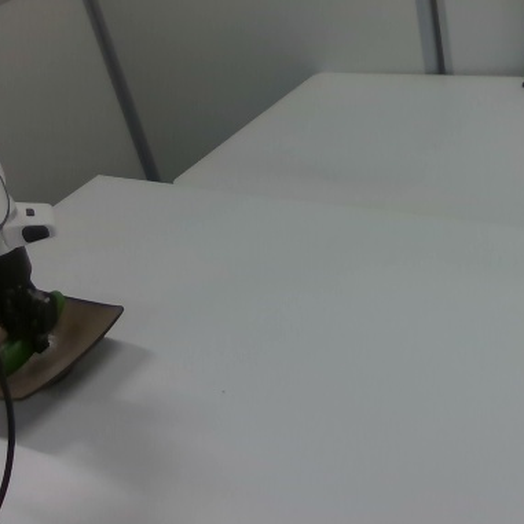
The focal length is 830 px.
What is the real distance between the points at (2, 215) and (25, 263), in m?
0.142
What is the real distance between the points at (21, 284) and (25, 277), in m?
0.011
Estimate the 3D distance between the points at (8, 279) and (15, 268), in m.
0.017
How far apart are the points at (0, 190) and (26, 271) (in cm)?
16.4
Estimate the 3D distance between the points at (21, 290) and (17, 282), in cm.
1.6
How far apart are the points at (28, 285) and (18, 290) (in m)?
0.014
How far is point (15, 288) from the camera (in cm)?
115.0
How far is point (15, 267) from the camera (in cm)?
113.1
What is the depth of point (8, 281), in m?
1.131
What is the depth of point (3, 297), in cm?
117.4
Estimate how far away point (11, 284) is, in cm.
113.5
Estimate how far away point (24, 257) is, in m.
1.144
